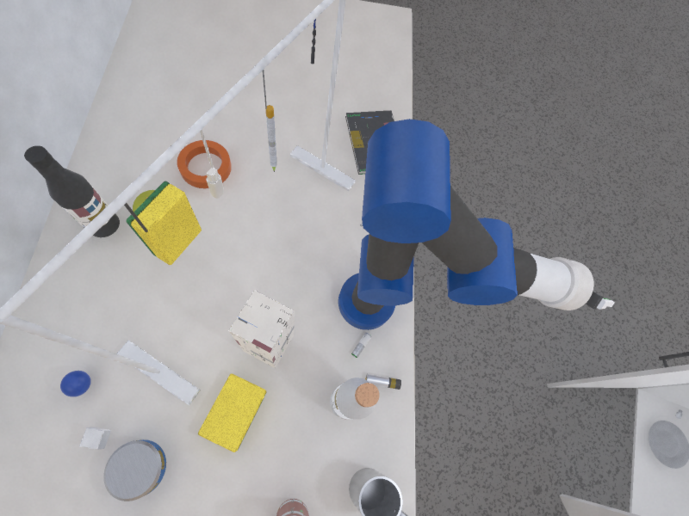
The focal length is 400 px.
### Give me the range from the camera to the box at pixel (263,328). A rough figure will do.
573 mm

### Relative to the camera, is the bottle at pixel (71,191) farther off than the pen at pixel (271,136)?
Yes

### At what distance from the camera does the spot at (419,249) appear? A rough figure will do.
1761 mm

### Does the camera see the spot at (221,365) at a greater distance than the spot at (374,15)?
No

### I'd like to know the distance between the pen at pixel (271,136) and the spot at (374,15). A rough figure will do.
783 mm

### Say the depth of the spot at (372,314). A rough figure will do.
762 mm

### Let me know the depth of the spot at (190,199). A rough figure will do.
844 mm

